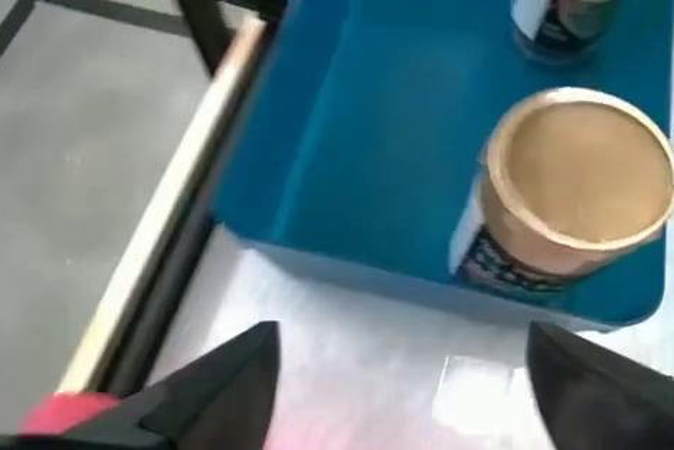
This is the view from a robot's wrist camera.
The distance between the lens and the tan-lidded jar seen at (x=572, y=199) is 14.1 centimeters.
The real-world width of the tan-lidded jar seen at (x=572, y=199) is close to 5.3 centimeters.
